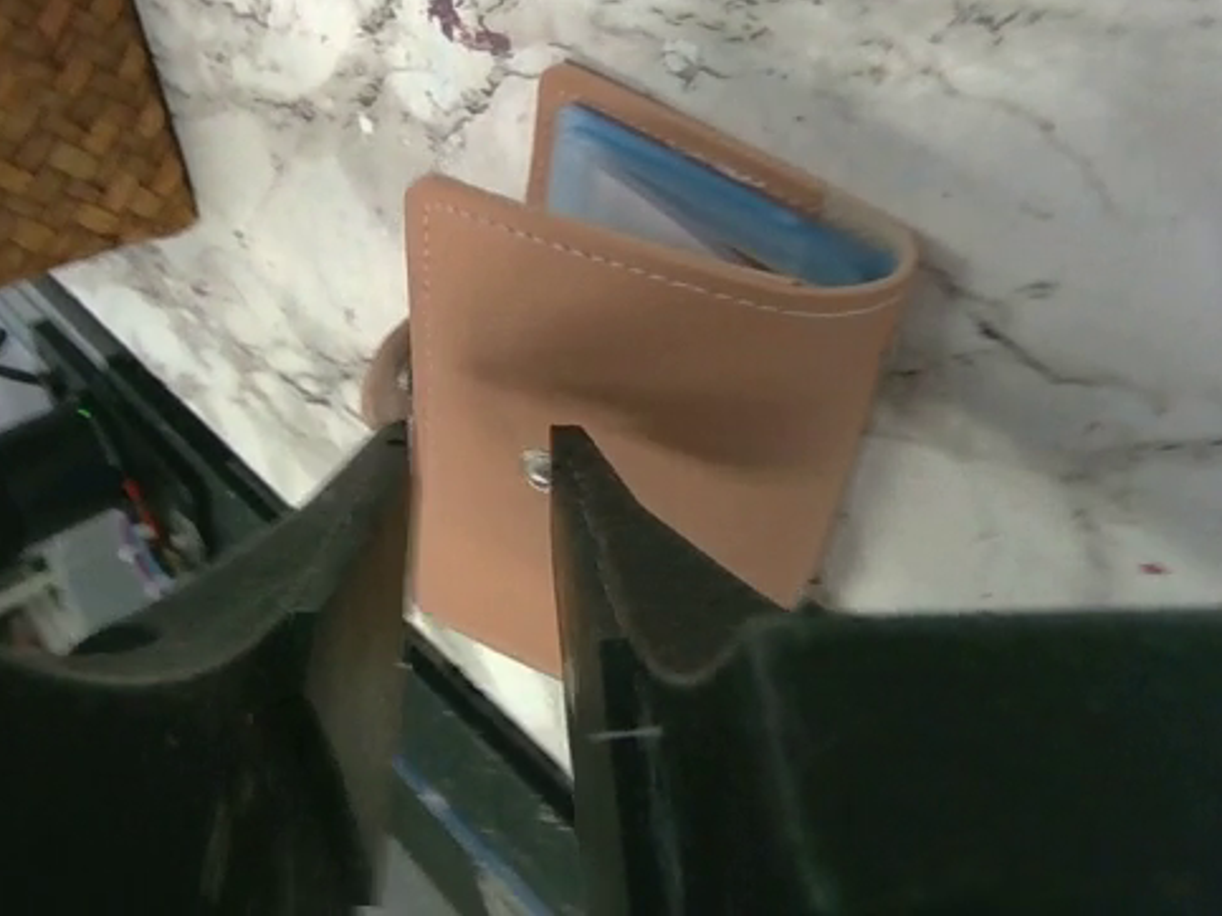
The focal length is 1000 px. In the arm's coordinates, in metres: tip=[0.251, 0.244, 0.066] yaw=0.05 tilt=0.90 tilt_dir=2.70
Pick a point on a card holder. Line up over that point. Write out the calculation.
Card holder: pixel (719, 378)
Where the gripper would land: (553, 409)
Gap right in the image ≈ 0.022 m
Gap up in the image ≈ 0.010 m
Image right, in the arm's axes = (cos(yaw), sin(yaw)) = (cos(0.05), sin(0.05)) = (0.999, 0.050)
Image up, in the arm's axes = (-sin(yaw), cos(yaw)) = (-0.050, 0.999)
Move = gap right * image right + gap up * image up = 0.022 * (0.999, 0.050) + 0.010 * (-0.050, 0.999) = (0.021, 0.011) m
New position = tip + move = (0.251, 0.244) + (0.021, 0.011) = (0.272, 0.255) m
Distance to move = sqrt(0.021^2 + 0.011^2) = 0.024 m
Already lined up (within 0.02 m)? 0.024 >= 0.02, so no
